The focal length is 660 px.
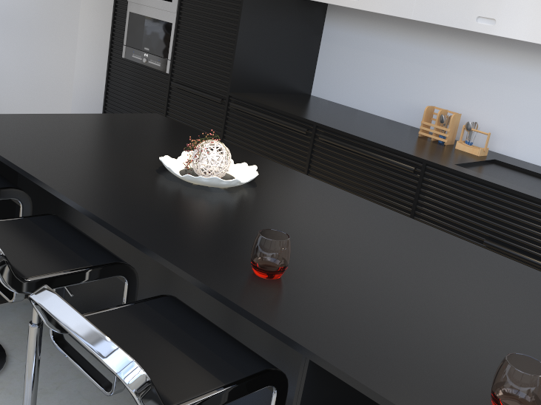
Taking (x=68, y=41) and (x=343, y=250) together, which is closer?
(x=343, y=250)

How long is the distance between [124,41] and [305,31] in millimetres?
1413

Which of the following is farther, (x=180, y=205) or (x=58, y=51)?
(x=58, y=51)

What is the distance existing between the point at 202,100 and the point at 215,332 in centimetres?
310

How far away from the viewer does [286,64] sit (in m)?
4.54

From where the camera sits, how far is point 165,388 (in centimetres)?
131

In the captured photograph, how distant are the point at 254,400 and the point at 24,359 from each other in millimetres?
1128

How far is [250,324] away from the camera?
6.26 ft

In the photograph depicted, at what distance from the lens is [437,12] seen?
368cm

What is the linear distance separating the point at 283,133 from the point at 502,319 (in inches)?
99.4

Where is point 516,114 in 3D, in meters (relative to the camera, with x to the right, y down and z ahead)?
(1.44, -0.51, 3.76)

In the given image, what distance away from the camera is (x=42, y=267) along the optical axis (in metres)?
1.72

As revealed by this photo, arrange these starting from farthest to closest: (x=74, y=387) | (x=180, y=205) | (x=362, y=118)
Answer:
(x=362, y=118) → (x=74, y=387) → (x=180, y=205)

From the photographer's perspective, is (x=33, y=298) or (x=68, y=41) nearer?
(x=33, y=298)

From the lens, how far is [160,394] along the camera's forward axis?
4.24ft

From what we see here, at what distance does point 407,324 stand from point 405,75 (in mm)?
3041

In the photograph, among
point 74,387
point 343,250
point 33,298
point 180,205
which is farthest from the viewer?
point 74,387

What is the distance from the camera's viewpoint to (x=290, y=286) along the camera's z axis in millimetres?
1583

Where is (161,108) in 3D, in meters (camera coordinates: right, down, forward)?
(-0.79, -0.68, 4.78)

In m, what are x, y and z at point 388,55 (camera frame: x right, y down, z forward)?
(0.79, -0.98, 4.33)

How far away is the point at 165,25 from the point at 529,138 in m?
2.57

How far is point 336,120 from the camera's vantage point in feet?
13.0

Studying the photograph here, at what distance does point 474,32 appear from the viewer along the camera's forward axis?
3891 millimetres
